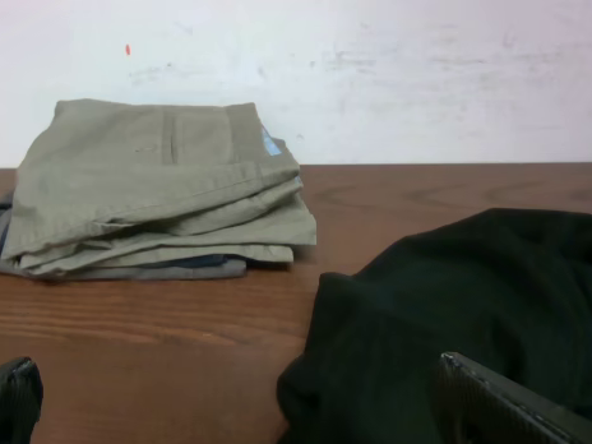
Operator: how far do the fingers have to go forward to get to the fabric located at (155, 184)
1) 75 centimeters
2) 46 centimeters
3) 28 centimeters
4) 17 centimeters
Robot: 3
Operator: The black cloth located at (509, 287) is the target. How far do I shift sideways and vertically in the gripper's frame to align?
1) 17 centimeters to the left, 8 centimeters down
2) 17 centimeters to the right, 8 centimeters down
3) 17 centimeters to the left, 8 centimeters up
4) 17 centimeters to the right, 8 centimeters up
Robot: 2
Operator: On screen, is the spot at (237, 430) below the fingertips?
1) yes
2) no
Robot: 1
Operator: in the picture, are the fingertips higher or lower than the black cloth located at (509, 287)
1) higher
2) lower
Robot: 2
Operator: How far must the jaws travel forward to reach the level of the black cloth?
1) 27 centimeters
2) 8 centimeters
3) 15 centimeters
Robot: 3
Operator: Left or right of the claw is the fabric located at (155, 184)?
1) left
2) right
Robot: 1
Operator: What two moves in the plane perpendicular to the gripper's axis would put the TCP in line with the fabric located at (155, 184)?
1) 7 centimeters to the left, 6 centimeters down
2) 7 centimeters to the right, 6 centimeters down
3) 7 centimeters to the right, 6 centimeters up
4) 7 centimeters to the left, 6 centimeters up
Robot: 1
